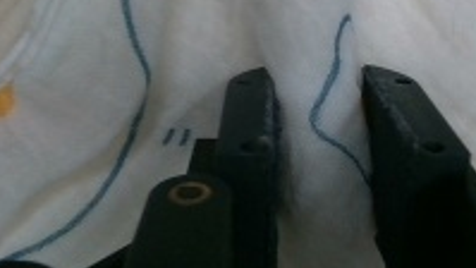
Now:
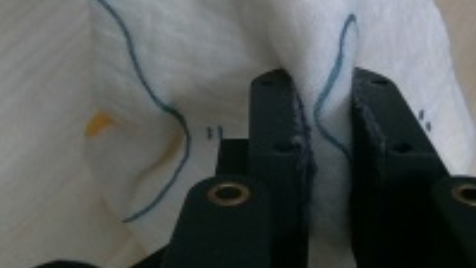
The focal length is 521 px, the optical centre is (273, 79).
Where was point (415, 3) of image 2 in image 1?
moved
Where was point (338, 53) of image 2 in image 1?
moved
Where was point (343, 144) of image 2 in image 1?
moved
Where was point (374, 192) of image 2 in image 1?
on the gripper
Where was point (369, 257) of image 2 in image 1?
on the gripper
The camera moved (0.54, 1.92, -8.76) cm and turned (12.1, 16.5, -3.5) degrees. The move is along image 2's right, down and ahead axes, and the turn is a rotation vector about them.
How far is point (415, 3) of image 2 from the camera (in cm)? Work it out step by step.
Match in image 1: it moved, so can't triangulate
Estimated depth ≈ 12.5 cm
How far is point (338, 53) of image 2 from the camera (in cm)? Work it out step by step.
Match in image 1: it moved, so can't triangulate
Estimated depth ≈ 9.0 cm
